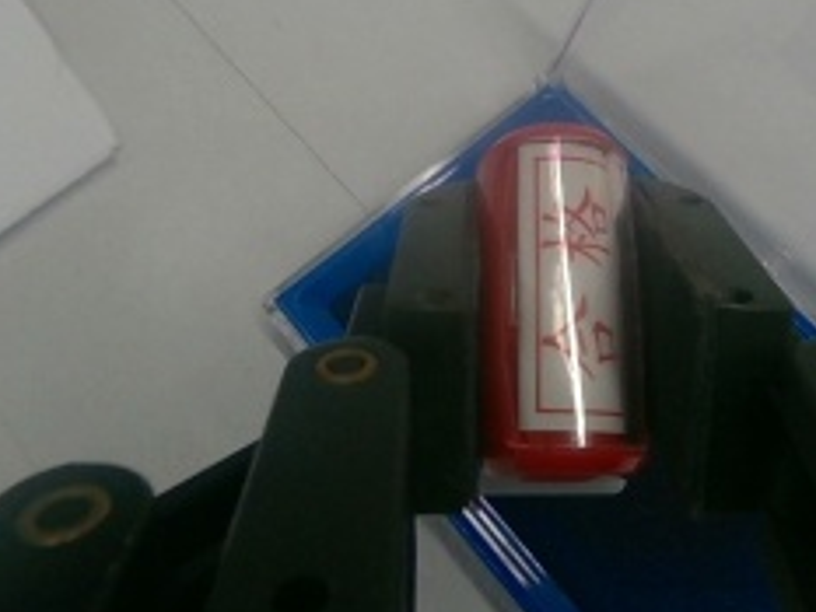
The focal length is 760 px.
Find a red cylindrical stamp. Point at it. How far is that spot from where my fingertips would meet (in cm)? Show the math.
Where the fingertips would meet: at (545, 246), depth ≈ 11.2 cm
Red cylindrical stamp: at (562, 340), depth ≈ 8.5 cm
Forward = object depth - fingertip depth = 8.5 - 11.2 = -2.7 cm
Right of the fingertips ≈ 0.0 cm
Down from the fingertips ≈ 0.9 cm
Straight-line distance = √(forward² + right² + down²) = √((-2.7)² + 0.0² + 0.9²) = 2.8 cm
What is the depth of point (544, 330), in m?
0.086
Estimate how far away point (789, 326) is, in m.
0.073
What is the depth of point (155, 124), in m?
0.195
